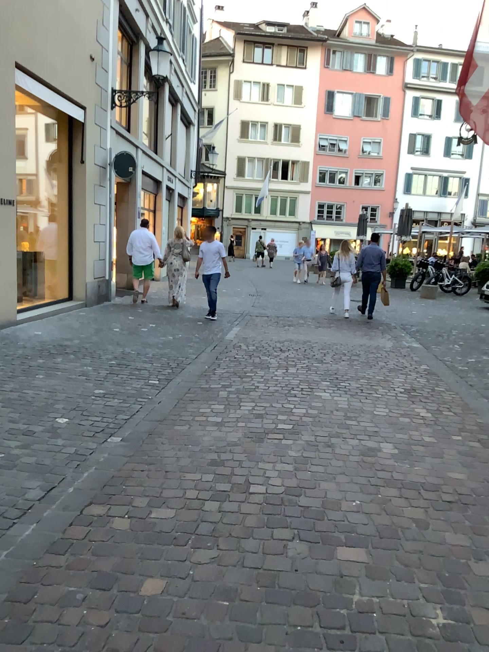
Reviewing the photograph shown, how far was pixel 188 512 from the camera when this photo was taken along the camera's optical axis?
105 inches

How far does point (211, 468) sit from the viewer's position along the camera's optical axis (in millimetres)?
3207

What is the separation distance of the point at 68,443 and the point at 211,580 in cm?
175

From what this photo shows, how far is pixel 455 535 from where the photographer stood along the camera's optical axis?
2.54 meters

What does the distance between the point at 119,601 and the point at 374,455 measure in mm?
1987

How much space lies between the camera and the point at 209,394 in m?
4.73

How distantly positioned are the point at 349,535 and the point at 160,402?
2335mm

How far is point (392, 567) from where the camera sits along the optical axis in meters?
2.25

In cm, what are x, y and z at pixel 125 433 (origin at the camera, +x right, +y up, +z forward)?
(-83, -80, 380)

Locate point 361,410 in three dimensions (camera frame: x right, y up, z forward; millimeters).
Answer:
(969, -748, 4453)

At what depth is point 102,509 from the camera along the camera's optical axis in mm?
2695

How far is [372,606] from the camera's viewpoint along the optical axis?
201cm

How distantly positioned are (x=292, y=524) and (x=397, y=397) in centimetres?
259

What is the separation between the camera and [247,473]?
3.14 meters

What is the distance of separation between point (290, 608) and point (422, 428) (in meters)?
2.45

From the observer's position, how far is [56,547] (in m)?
2.34

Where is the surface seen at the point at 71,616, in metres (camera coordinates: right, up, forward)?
(-0.60, -1.04, 1.90)
